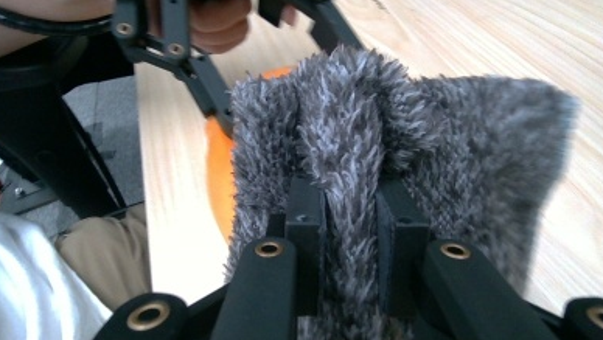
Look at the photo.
Say how much deeper the point at (154, 106) sits than the cloth at (415, 140). Give it in millimeters. Just the number.
Answer:
236
Which is closer: the point at (596, 53), the point at (61, 55)?
Answer:
point at (596, 53)
Tell me the distance from the viewpoint to the point at (27, 6). Give it in millimeters. Just the number.
Answer:
232
Which sits further from the lens, the point at (182, 103) or the point at (98, 97)?
Answer:
point at (98, 97)
